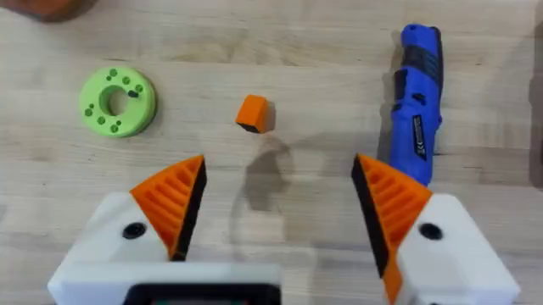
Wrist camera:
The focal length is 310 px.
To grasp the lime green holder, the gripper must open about 9.3 cm.
